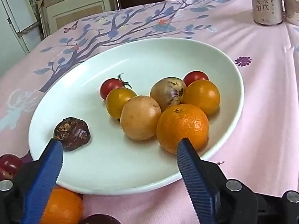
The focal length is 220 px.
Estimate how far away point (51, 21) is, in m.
1.48
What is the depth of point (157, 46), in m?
0.33
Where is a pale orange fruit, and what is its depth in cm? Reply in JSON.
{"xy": [140, 118], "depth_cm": 20.5}
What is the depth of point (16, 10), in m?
1.40
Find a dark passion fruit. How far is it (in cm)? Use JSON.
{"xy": [72, 129], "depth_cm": 23.7}
